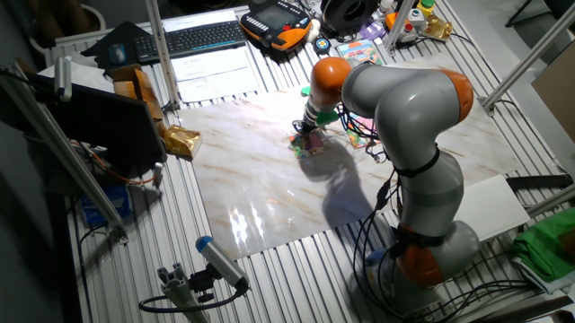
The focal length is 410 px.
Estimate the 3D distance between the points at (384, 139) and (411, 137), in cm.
5.8
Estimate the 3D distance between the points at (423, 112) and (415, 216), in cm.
25.9
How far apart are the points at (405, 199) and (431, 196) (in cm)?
7.1
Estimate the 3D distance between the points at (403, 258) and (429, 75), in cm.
42.5
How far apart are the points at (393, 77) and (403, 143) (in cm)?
19.8
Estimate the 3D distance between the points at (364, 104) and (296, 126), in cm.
48.8
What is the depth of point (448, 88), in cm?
81.2
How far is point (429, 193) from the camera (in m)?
0.889
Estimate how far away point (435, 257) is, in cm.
93.3
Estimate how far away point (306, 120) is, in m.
1.408
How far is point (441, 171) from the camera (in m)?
0.865
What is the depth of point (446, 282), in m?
0.960
